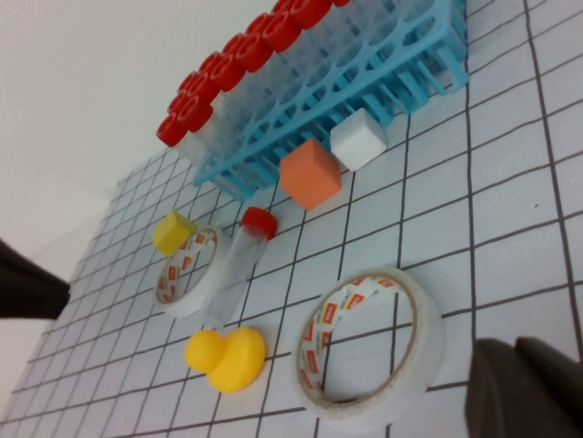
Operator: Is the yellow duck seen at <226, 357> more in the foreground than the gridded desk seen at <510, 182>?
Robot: no
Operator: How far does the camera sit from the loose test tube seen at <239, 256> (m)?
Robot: 0.467 metres
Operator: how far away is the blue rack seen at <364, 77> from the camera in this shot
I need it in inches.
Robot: 15.6 inches
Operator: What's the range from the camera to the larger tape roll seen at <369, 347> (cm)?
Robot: 31.7 centimetres
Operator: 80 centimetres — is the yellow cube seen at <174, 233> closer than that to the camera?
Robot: yes
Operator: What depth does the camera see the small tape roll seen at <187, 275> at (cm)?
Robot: 52.3 centimetres
